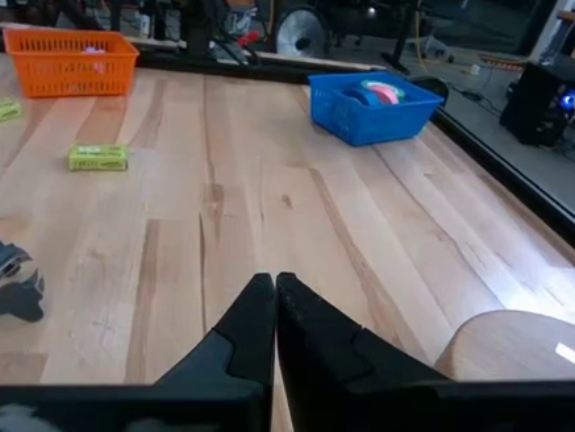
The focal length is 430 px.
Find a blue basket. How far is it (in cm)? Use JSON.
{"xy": [366, 125], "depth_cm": 50.9}
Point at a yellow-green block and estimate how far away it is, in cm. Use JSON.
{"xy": [91, 156], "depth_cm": 40.0}
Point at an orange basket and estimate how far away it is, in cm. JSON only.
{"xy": [62, 70], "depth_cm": 51.4}
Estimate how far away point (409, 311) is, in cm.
30.6
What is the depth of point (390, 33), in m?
3.822
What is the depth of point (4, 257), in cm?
25.5
